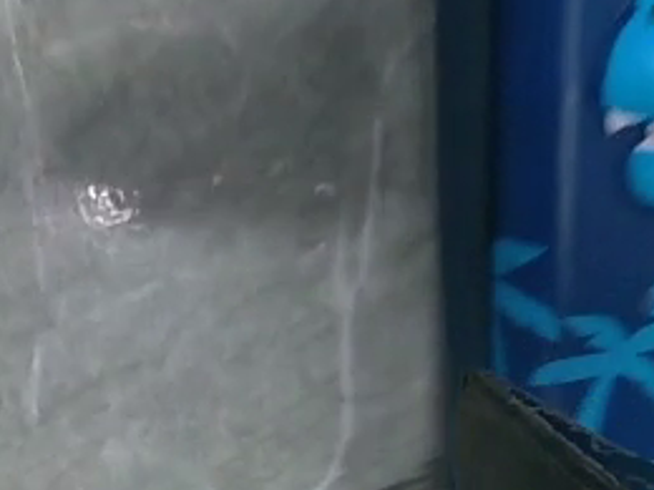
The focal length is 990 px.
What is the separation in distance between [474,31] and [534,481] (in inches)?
3.56

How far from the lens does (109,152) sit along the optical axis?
0.195 m

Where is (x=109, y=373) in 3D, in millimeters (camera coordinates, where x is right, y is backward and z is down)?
(-48, -214, 28)

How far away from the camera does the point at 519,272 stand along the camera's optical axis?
17.5 cm

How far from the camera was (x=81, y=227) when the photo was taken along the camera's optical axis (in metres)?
0.200

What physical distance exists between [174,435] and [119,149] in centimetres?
6.9

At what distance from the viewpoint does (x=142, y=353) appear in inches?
8.38

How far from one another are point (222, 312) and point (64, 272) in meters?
0.035

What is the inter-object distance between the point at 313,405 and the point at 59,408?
0.057 meters

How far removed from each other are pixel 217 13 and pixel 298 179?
0.037 m

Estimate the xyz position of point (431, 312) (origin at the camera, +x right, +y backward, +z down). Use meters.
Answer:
(0.022, -0.218, 0.015)

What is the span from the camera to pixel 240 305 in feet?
0.695

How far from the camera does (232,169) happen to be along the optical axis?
0.200 metres

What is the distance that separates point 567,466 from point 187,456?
0.134 meters

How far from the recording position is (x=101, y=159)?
195 mm

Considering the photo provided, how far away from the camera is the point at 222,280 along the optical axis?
0.209m

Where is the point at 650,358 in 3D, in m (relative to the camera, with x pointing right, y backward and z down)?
(0.056, -0.178, 0.020)

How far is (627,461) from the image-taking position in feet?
0.359
